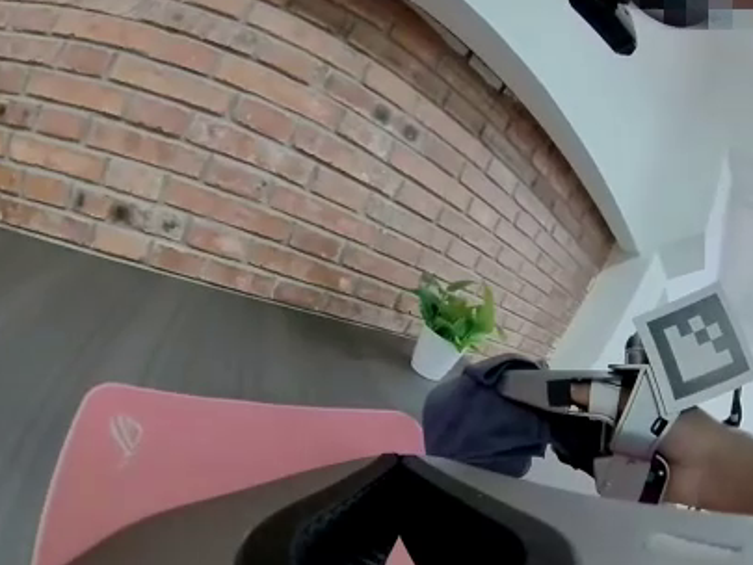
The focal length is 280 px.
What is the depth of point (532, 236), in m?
0.814
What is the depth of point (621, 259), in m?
1.024
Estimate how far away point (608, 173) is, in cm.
64.5
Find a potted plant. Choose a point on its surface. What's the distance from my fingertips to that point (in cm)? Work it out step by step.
Where the fingertips would meet: at (414, 449), depth ≈ 11.0 cm
Potted plant: at (460, 316), depth ≈ 57.1 cm
Ahead = object depth - fingertip depth = 57.1 - 11.0 = 46.1 cm
Right of the fingertips ≈ 12.7 cm
Down from the fingertips ≈ -6.2 cm
Total distance = sqrt(ahead^2 + right^2 + down^2) = sqrt(46.1^2 + 12.7^2 + (-6.2)^2) = 48.2 cm
